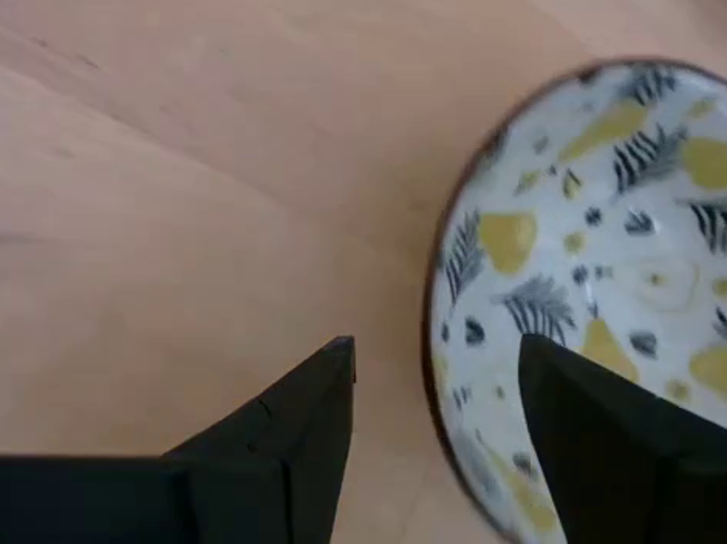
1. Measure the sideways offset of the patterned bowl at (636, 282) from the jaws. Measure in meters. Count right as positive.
0.082
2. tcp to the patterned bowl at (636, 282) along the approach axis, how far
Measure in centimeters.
7.3
